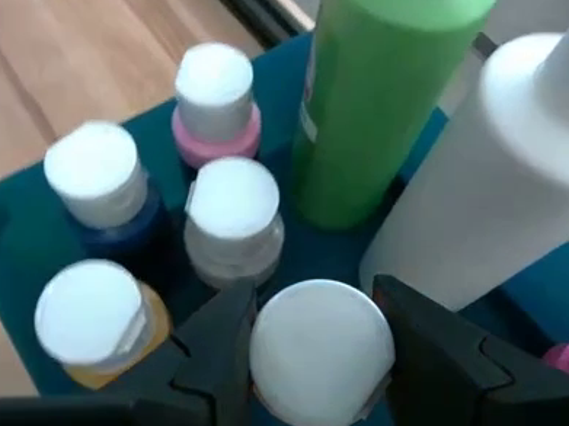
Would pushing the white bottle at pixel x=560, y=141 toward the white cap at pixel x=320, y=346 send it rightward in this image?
No.
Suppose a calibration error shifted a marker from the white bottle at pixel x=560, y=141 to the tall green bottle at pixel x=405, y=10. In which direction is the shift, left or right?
Left.
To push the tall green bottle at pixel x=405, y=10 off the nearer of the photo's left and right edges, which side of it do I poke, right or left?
Left.
